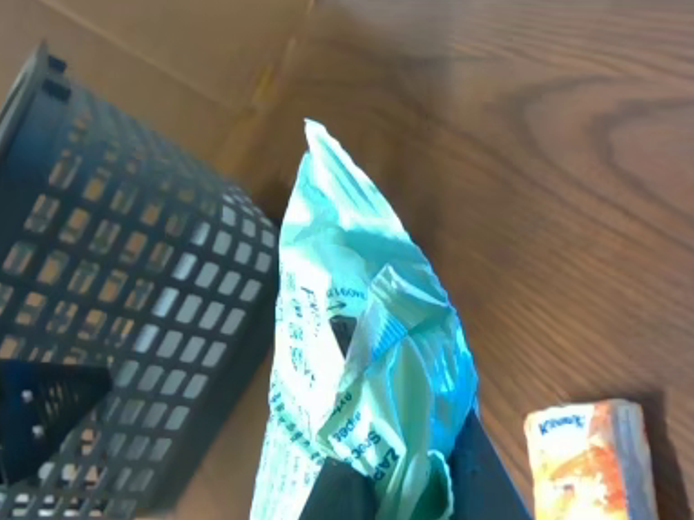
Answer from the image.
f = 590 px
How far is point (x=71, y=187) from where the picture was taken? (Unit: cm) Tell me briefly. The depth is 44 cm.
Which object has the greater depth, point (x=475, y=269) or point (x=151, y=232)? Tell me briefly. The more distant is point (x=151, y=232).
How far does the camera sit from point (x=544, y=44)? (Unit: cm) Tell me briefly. The camera is 43 cm from point (x=544, y=44).
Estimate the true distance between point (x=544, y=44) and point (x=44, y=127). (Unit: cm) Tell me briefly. About 37 cm.
